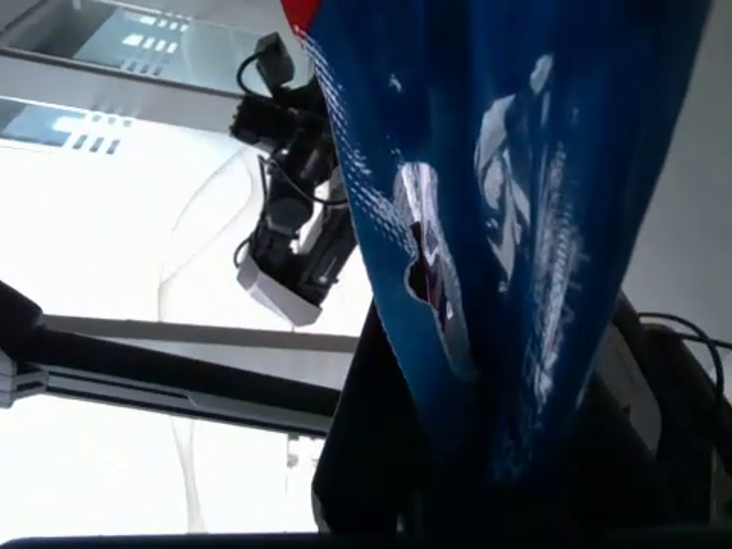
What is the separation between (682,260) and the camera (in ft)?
4.053

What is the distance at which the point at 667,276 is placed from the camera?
4.184 feet

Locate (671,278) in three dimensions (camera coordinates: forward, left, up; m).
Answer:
(1.261, -0.819, -0.009)

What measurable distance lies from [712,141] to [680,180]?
4.92 inches

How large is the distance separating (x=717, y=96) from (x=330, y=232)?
1.160m

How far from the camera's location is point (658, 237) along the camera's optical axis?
4.264ft

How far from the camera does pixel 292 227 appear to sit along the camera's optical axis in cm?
62.6

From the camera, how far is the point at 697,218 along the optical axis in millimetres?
1208

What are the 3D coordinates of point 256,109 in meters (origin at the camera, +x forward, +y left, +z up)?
(0.549, 0.116, 0.180)

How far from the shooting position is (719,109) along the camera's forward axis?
1178 millimetres

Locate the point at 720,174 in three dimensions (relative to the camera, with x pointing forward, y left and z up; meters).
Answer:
(1.152, -0.878, 0.248)

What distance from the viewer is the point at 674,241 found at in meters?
1.271

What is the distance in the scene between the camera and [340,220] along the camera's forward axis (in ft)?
2.057

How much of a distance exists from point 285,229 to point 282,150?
4.18 inches

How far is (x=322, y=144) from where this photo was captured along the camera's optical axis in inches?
21.73
